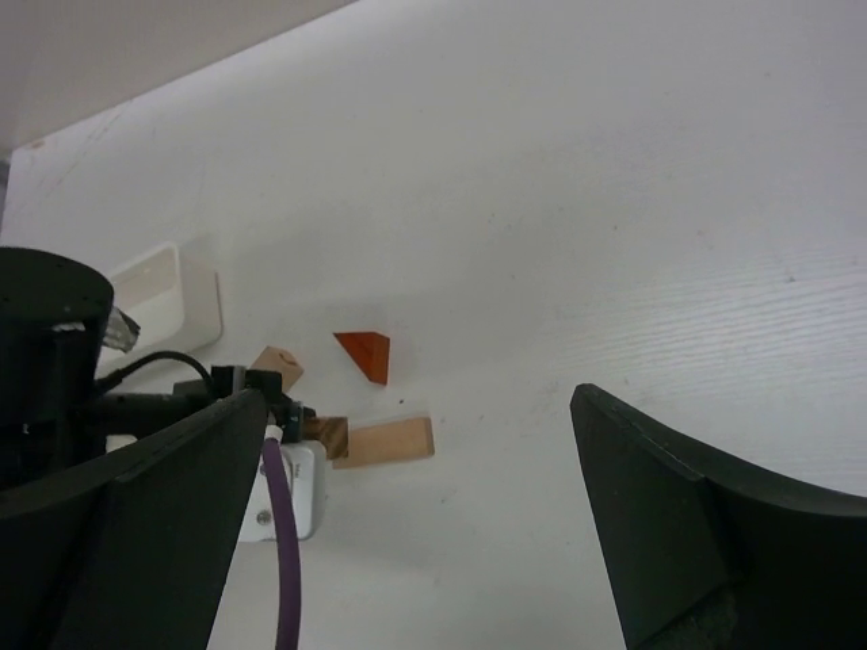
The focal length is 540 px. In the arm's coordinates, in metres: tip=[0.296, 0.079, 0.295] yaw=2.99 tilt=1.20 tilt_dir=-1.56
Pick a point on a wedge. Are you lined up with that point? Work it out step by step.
Wedge: at (365, 356)
Spot straight below the gripper: (578, 453)
Offset right in the image ≈ -0.160 m
Offset up in the image ≈ 0.083 m
Image right, in the arm's axes = (cos(yaw), sin(yaw)) = (cos(2.99), sin(2.99)) = (-0.989, 0.151)
Image up, in the arm's axes = (-sin(yaw), cos(yaw)) = (-0.151, -0.989)
Move = offset right × image right + offset up × image up = -0.160 × (-0.989, 0.151) + 0.083 × (-0.151, -0.989) = (0.146, -0.106) m
Target = tip + move = (0.296, 0.079) + (0.146, -0.106) = (0.442, -0.027) m
Distance to move = √(0.146² + (-0.106)²) = 0.180 m
Lined up (within 0.02 m)? 0.180 ≥ 0.02, so no
